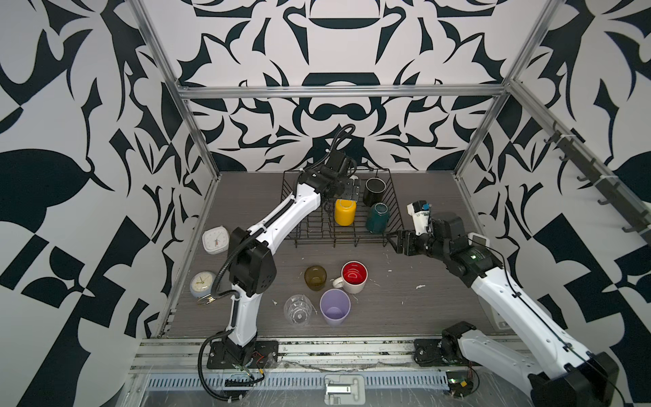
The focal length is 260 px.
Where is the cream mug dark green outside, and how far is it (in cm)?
(379, 212), 92.1 cm
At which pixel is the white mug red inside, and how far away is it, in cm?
(354, 276), 89.6 cm
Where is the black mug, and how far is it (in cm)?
(375, 188), 101.8 cm
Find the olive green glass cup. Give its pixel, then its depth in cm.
(315, 277), 89.5 cm
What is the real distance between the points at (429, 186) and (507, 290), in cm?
80.8
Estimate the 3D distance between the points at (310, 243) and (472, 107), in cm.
83.5
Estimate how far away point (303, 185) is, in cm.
61.0
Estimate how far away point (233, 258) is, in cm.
44.3
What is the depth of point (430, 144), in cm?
116.9
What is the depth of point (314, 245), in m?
0.99
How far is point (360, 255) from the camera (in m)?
0.96
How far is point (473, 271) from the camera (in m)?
0.52
